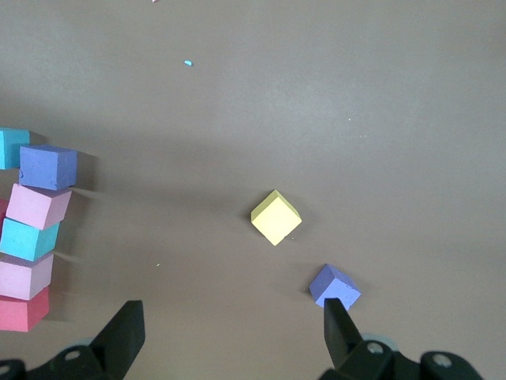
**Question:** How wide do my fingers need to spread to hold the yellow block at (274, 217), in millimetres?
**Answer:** About 70 millimetres

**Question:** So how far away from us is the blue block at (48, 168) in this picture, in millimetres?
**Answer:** About 480 millimetres

